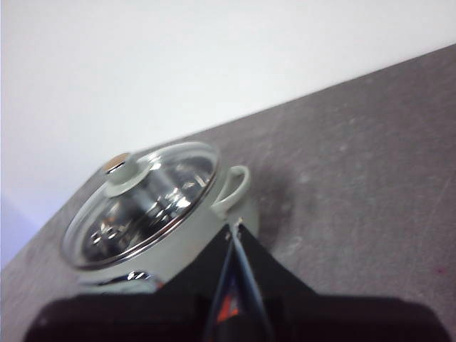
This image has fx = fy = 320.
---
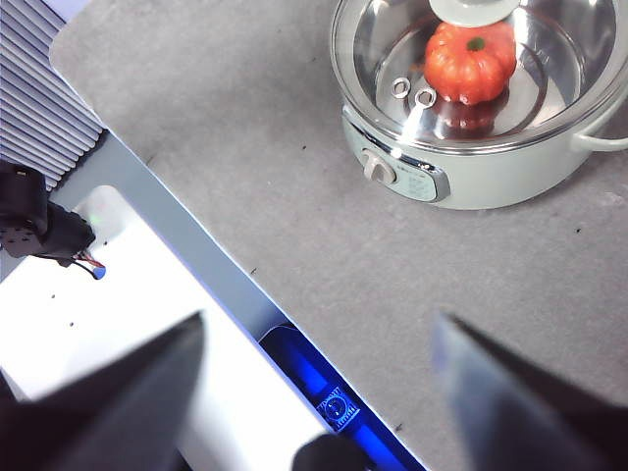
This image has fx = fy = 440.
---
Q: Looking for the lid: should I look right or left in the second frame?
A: right
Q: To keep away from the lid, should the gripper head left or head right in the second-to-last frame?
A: right
